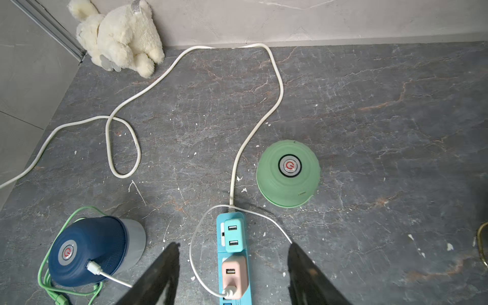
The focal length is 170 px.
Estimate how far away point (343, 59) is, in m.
0.386
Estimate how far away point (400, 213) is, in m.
0.274
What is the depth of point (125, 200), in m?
0.369
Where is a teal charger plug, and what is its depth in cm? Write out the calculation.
Position in the image: (234, 235)
Endpoints: (224, 236), (244, 234)
Size in the image = sqrt((244 - 224)^2 + (236 - 234)^2) = 20 px
Physical size: about 2.8 cm
Depth = focal length * physical size / size in the image = 170 * 2.8 / 20 = 23.8 cm
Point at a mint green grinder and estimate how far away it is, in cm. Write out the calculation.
Position in the image: (288, 167)
Endpoints: (258, 164), (318, 183)
Size in the image = sqrt((318 - 258)^2 + (183 - 164)^2) = 63 px
Physical size: about 7.9 cm
Depth = focal length * physical size / size in the image = 170 * 7.9 / 63 = 21.3 cm
